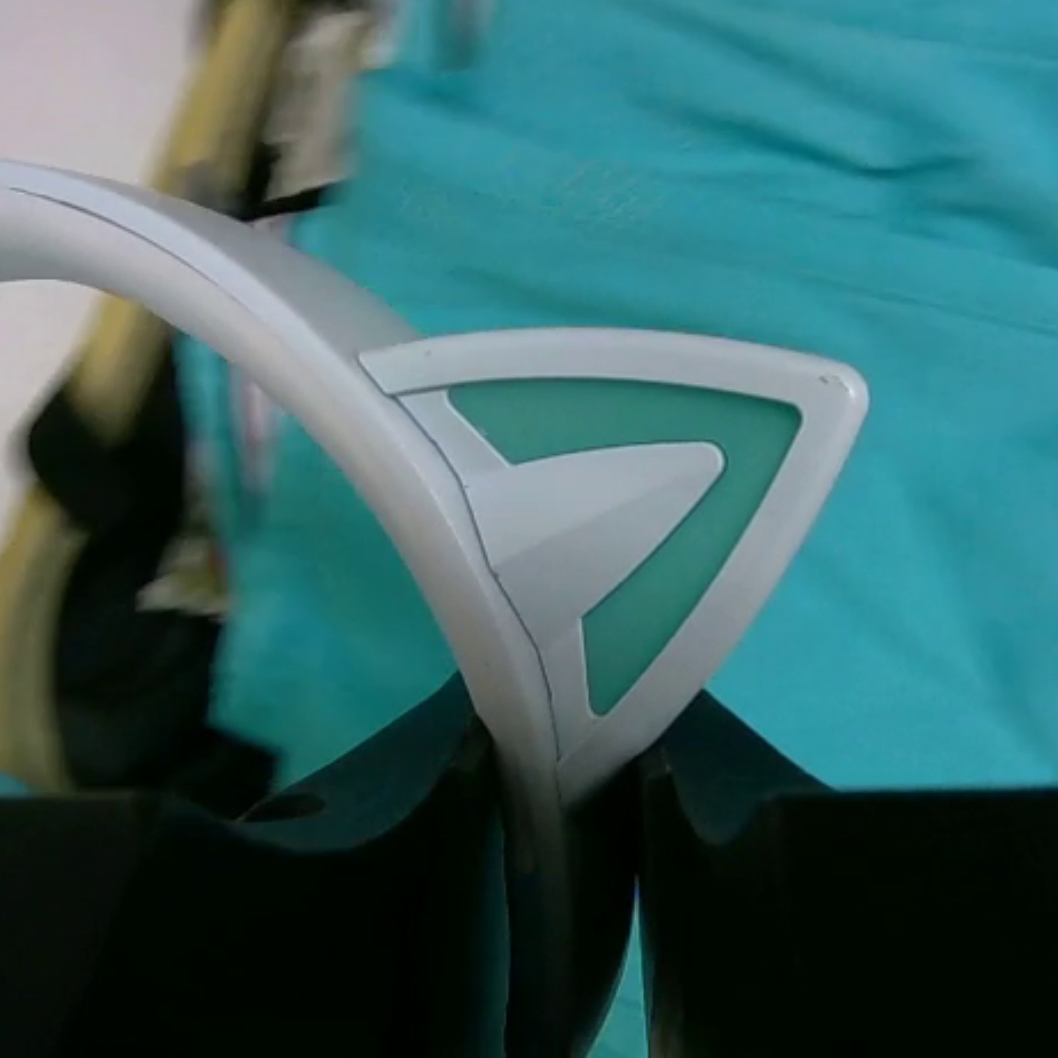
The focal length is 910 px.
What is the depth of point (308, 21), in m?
0.27
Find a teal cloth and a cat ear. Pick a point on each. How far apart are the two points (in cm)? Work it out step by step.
Teal cloth: pixel (1052, 209), depth ≈ 18.2 cm
Cat ear: pixel (644, 472), depth ≈ 9.3 cm
Gap across the image ≈ 10.3 cm
Depth gap = 18.2 − 9.3 = 8.9 cm
Total distance = √(gap across the image² + depth gap²) = √(10.3² + 8.9²) = 13.6 cm
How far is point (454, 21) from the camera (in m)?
0.20
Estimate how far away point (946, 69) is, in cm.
18.9
